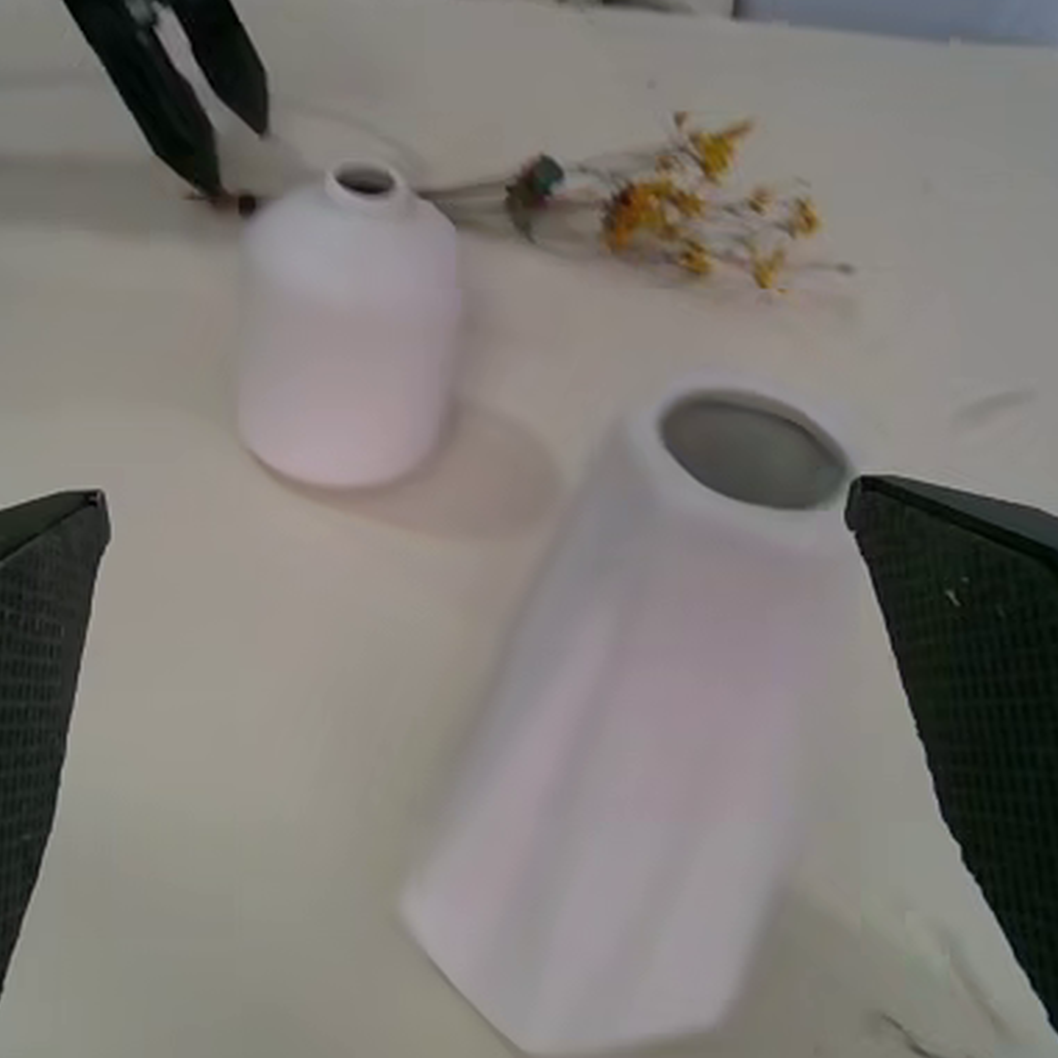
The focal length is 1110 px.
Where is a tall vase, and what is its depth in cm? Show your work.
Pixel: (592, 887)
Edges: (504, 661), (796, 783)
Size in the image = sqrt((796 - 504)^2 + (783 - 661)^2) = 316 px
Real size: about 5.6 cm
Depth = focal length * real size / size in the image = 1110 * 5.6 / 316 = 19.7 cm
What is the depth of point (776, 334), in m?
0.47
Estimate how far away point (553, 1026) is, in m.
0.22
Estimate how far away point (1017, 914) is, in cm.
7.7
